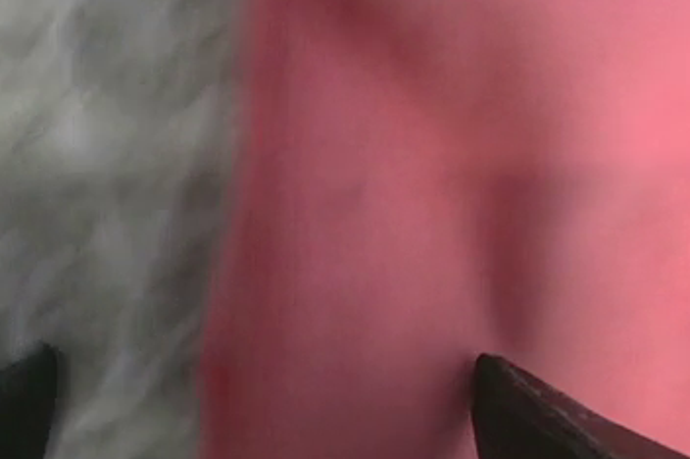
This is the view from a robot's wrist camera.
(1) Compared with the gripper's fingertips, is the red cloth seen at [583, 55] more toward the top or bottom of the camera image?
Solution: top
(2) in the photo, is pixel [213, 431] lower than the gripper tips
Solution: yes
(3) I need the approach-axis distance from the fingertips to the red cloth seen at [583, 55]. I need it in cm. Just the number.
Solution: 4.5
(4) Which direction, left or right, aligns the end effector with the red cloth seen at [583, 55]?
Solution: right
